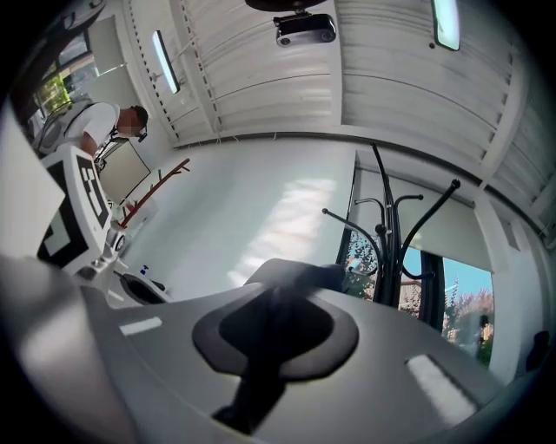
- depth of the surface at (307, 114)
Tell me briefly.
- Maybe 121.5 centimeters.
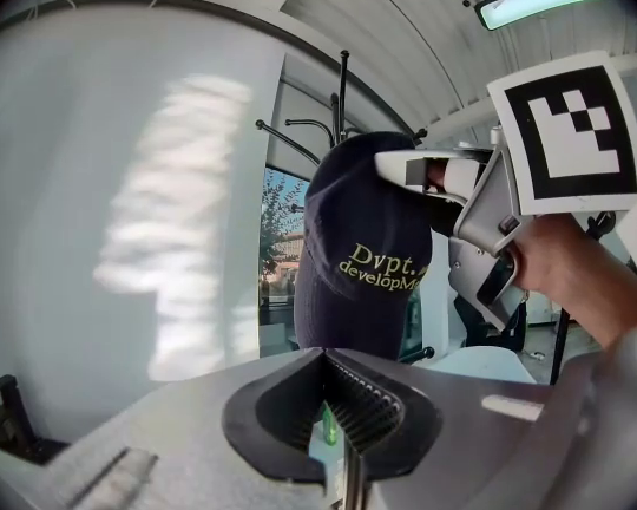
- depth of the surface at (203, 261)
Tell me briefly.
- Maybe 38.8 centimeters.
